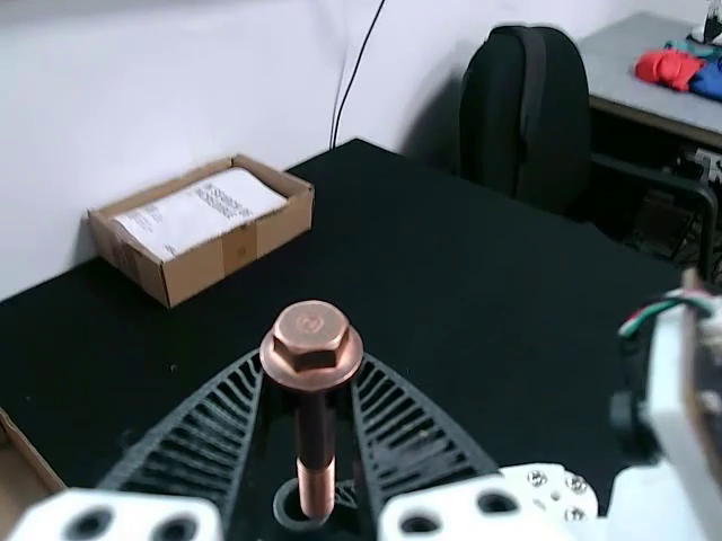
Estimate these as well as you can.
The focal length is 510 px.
the surface at (77, 247) camera depth: 44 centimetres
estimated depth of the surface at (209, 134): 52 centimetres
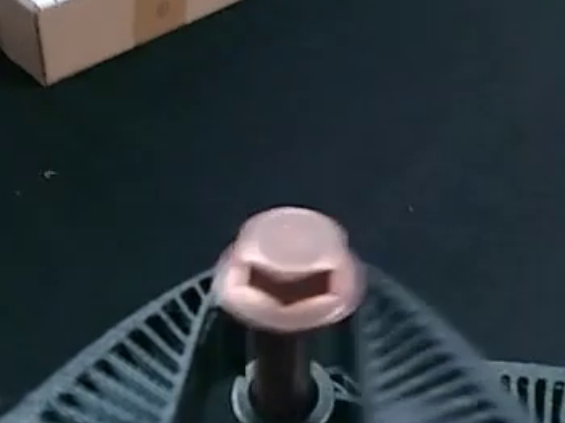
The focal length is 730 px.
the surface at (13, 13) camera depth: 36 centimetres
estimated depth of the surface at (310, 39): 45 centimetres
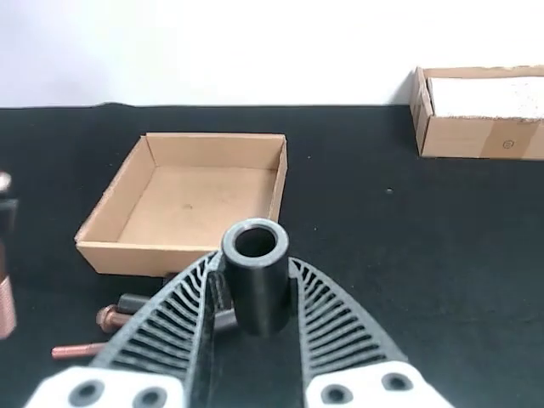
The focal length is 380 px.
the surface at (287, 314) camera depth: 13 centimetres
estimated depth of the surface at (466, 303): 30 centimetres
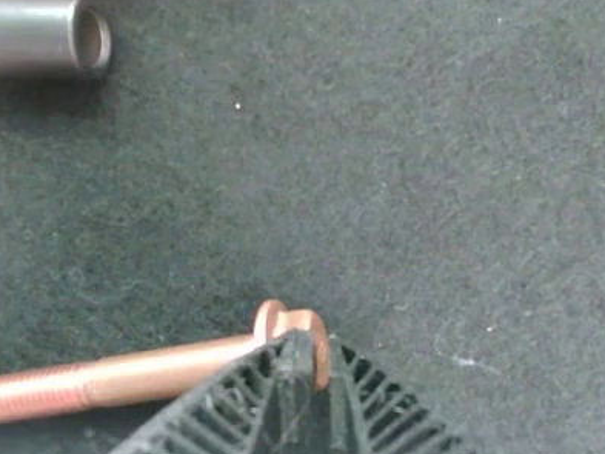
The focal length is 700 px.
the surface at (293, 190) camera depth: 15 centimetres
estimated depth of the surface at (573, 342): 13 centimetres
